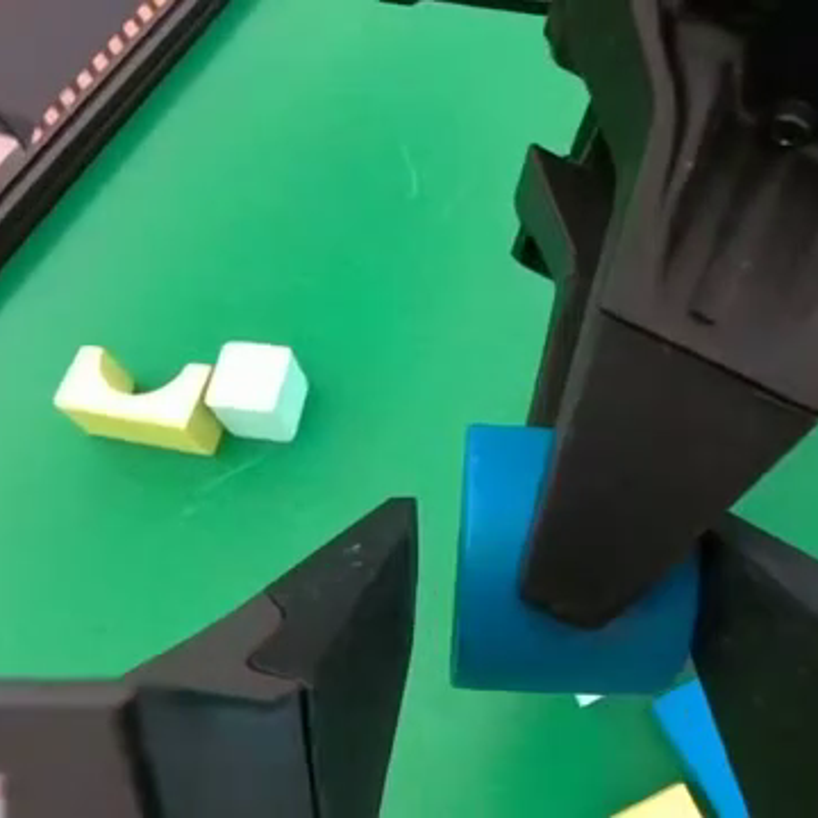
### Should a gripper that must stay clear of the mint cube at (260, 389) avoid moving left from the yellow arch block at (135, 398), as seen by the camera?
No.

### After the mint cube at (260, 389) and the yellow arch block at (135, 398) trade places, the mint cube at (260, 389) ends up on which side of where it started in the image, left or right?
Left.

